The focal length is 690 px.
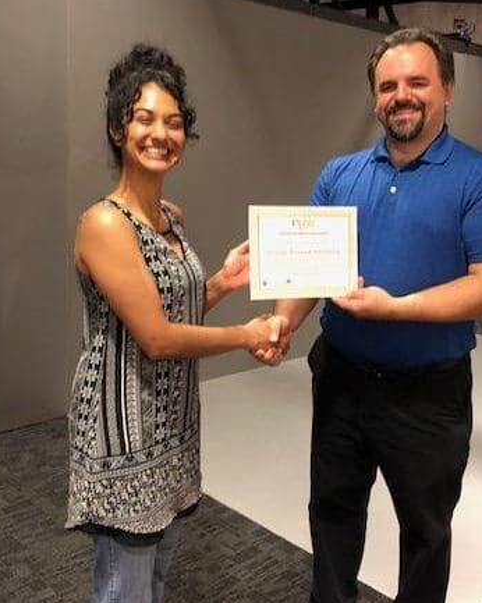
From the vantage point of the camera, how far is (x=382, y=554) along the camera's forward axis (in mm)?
2391

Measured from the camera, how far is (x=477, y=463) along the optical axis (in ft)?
10.4

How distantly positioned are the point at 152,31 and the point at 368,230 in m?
2.05

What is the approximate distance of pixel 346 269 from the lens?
5.06 ft

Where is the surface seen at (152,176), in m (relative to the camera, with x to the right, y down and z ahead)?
(-0.17, -0.24, 1.29)

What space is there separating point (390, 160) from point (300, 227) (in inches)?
12.2

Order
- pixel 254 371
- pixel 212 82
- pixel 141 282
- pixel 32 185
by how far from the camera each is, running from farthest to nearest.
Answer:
pixel 254 371 → pixel 212 82 → pixel 32 185 → pixel 141 282

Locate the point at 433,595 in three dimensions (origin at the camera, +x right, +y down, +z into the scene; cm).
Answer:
(48, 73, 174)

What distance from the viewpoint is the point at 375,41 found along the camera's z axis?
4.28 m

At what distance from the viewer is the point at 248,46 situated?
3.62 meters

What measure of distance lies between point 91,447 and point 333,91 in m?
3.33

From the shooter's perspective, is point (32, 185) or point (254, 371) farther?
point (254, 371)

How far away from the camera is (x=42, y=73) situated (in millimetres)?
2893

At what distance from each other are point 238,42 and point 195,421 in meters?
2.66

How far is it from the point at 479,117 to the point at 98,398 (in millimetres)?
5059

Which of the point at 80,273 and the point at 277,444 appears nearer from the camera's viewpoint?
the point at 80,273

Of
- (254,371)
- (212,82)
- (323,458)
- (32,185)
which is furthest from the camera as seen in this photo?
(254,371)

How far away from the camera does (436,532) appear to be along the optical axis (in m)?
1.68

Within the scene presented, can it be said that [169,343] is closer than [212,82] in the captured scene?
Yes

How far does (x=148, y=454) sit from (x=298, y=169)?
3043 mm

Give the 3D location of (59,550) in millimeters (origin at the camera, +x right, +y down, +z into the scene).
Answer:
(-593, 812, 2266)

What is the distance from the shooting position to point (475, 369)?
4504 mm

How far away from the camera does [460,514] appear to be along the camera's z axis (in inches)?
106
